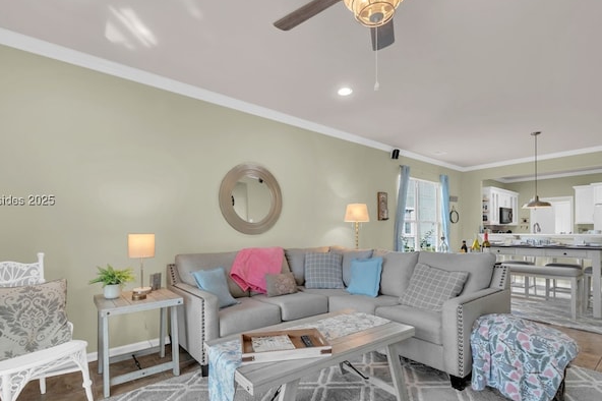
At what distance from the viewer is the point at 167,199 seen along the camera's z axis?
11.4ft

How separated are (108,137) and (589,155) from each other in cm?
761

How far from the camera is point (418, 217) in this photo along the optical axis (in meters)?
7.05

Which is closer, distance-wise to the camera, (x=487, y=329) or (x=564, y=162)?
(x=487, y=329)

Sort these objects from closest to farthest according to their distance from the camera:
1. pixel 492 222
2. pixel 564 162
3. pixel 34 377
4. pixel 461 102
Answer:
pixel 34 377
pixel 461 102
pixel 564 162
pixel 492 222

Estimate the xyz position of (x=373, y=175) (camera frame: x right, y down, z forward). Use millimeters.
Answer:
(1270, -435, 5967)

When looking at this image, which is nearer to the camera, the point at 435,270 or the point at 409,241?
the point at 435,270

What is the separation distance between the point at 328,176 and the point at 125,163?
9.37ft

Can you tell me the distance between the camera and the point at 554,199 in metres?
8.41

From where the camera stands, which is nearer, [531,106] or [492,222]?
[531,106]

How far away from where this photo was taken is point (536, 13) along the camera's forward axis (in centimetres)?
241

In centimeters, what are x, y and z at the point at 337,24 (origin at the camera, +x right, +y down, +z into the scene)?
(27, -131, 256)

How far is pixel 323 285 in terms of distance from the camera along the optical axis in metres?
3.84

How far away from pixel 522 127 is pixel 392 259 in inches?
125

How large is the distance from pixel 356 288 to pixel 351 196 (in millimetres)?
2224

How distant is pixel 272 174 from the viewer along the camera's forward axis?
4.43 meters

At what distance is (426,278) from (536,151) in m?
4.91

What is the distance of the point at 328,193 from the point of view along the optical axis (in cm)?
518

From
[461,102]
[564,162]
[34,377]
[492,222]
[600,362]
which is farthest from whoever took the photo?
[492,222]

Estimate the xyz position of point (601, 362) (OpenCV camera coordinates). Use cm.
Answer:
(263, 142, 298)

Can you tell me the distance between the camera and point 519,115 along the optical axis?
4.53m

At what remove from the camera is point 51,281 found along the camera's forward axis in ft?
8.60

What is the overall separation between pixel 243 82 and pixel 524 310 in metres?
4.75
